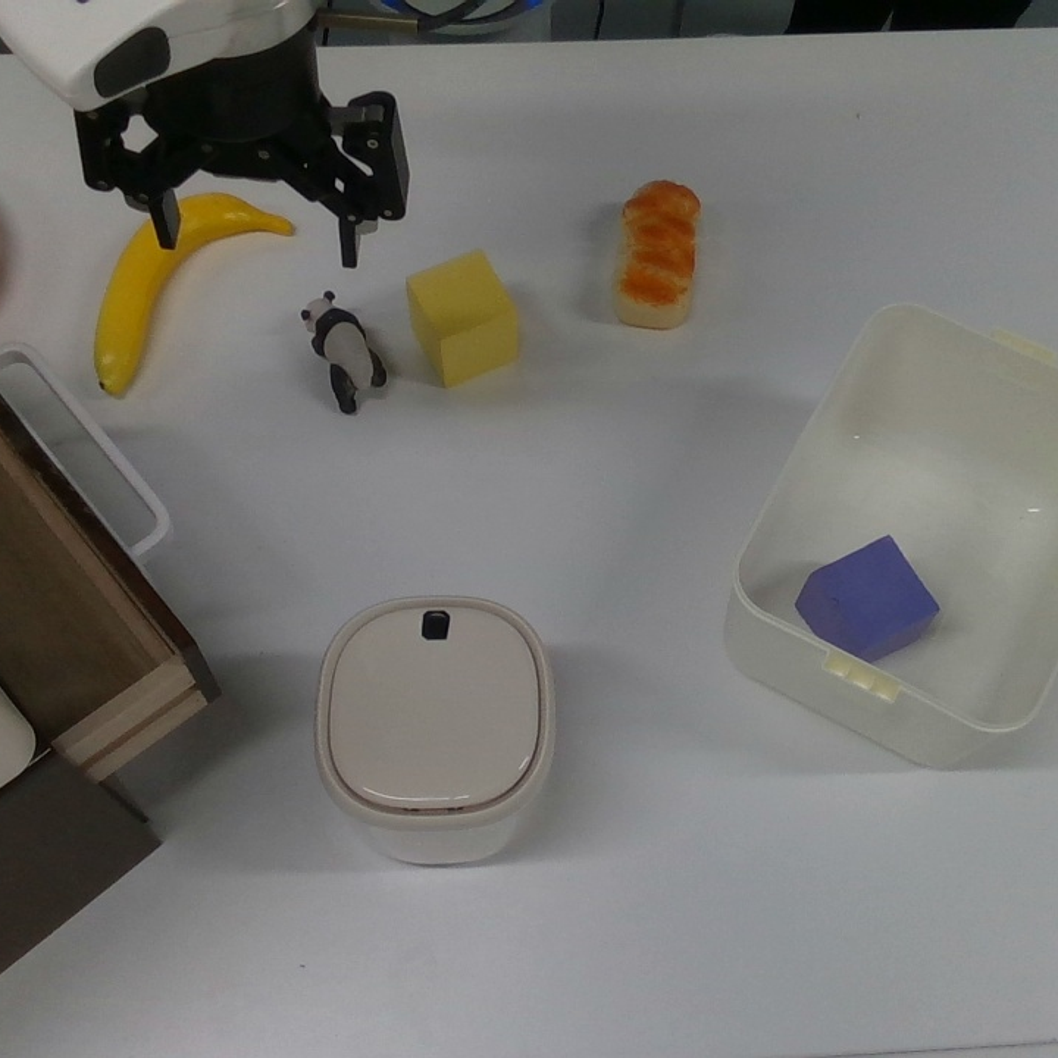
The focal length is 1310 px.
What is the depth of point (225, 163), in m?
0.614
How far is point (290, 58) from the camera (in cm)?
54.2
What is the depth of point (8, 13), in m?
0.481
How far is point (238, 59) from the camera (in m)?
0.528
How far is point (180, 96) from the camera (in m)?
0.542
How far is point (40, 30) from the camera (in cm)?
47.7
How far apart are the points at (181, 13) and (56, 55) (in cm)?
4.7
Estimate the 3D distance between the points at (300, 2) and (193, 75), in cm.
5.4
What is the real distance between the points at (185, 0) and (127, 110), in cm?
13.0
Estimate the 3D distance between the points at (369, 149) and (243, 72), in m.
0.078
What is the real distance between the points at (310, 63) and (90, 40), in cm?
11.3
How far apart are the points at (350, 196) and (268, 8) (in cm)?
14.0
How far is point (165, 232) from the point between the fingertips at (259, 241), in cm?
4.7
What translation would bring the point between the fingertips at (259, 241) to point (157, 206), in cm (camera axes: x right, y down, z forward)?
-4.1, -0.9, -3.8
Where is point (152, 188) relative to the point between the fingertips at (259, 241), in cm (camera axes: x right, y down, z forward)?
-3.9, -1.4, -5.3
